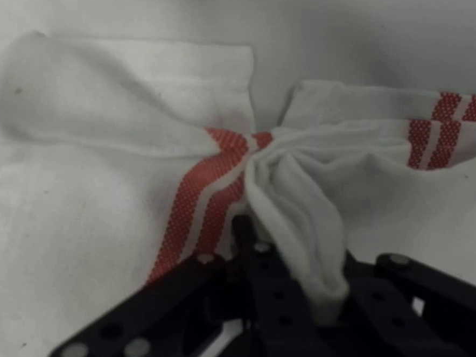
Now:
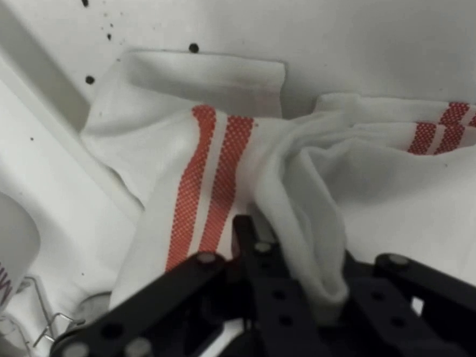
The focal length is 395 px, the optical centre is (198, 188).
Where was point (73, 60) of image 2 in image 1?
out of view
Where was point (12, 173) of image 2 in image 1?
out of view
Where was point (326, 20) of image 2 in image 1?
out of view
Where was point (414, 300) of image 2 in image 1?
on the gripper
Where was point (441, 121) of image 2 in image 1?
moved
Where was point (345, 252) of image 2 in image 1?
on the gripper
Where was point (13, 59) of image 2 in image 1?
out of view
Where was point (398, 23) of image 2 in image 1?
out of view
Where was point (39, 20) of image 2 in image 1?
out of view
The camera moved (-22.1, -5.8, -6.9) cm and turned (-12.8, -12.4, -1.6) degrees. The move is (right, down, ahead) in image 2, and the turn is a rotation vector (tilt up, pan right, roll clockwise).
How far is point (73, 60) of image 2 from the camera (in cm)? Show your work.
Match in image 1: out of view, so can't triangulate
Estimated depth ≈ 22.6 cm
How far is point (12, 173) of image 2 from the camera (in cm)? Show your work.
Match in image 1: out of view, so can't triangulate
Estimated depth ≈ 26.5 cm
